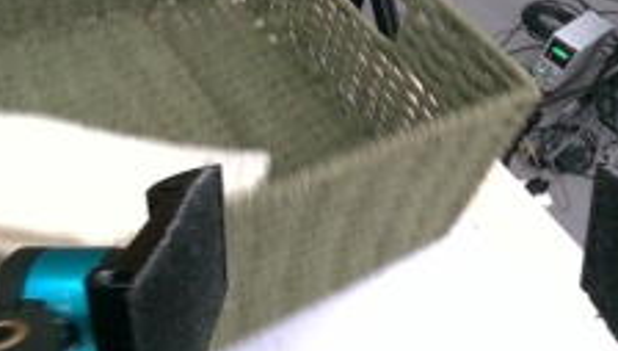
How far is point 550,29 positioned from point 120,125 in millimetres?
1678

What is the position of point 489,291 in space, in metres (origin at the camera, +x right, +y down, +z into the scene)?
(0.103, 0.066, 0.335)

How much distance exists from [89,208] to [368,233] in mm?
140

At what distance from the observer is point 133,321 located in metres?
0.068

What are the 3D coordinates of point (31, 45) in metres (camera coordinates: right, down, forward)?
(-0.177, -0.083, 0.393)

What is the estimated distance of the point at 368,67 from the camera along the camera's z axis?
0.361 m

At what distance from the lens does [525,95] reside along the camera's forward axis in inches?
10.21

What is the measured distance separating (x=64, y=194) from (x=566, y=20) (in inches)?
71.22

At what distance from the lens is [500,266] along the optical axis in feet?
1.139

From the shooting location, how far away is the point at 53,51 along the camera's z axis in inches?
15.45

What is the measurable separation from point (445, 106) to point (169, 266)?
25.7 cm

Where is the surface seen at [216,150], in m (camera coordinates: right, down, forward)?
(-0.053, -0.014, 0.350)

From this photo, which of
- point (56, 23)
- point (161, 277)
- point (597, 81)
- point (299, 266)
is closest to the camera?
point (161, 277)

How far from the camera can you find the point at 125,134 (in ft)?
1.152

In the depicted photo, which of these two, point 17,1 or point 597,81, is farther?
point 597,81

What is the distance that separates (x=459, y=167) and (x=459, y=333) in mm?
96

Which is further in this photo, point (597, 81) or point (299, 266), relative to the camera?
point (597, 81)

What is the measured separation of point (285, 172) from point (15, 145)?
144 mm

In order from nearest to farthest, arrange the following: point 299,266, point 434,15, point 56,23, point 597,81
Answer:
point 299,266 < point 434,15 < point 56,23 < point 597,81

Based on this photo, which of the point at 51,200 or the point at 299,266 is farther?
the point at 51,200

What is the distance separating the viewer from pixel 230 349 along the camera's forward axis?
11.36 inches

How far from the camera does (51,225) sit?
292 millimetres

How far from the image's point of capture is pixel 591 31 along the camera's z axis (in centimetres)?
146.2
